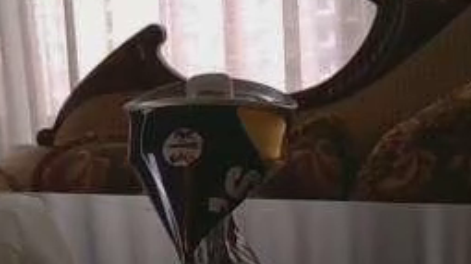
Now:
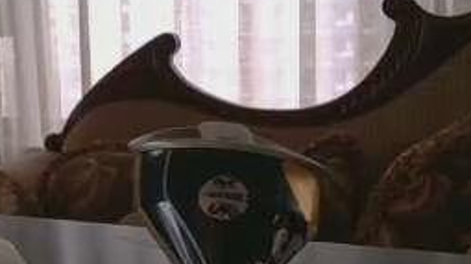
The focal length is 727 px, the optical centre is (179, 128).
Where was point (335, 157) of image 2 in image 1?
[323, 139]
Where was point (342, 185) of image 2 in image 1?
[330, 165]
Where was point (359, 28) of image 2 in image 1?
[340, 17]
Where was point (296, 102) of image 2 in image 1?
[283, 89]
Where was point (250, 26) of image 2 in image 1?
[234, 16]
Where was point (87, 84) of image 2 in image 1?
[75, 79]
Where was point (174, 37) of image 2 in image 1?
[160, 29]
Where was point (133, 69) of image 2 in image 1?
[122, 60]
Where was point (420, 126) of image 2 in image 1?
[404, 106]
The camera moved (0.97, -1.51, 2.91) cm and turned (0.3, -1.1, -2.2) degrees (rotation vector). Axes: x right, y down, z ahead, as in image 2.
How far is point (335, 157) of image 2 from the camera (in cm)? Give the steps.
Match in image 1: (323, 139)
Lens distortion: small
Without the rotation = (323, 139) rotated by (-0.3, 1.1, 2.2) degrees = (337, 149)
Shift in y = 149 - 157 = -8 px, too small to triangulate
Estimated depth ≈ 142.4 cm
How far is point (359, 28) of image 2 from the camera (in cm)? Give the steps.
Match in image 1: (340, 17)
Lens distortion: small
Without the rotation = (340, 17) rotated by (-0.3, 1.1, 2.2) degrees = (359, 27)
Shift in y = 27 - 28 = -1 px, too small to triangulate
Estimated depth ≈ 213.6 cm
